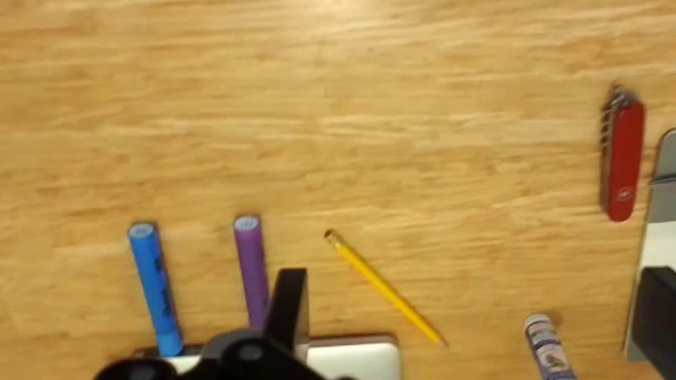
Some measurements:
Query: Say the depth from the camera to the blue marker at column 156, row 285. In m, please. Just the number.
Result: 0.438
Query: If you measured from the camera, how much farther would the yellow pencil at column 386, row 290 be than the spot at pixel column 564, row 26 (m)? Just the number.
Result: 0.094
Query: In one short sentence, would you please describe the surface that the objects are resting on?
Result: The objects are resting on a light brown surface with a wood-grain look.
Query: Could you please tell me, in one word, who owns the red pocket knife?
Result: Unknown
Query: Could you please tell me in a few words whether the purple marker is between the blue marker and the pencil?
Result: Yes, it is.
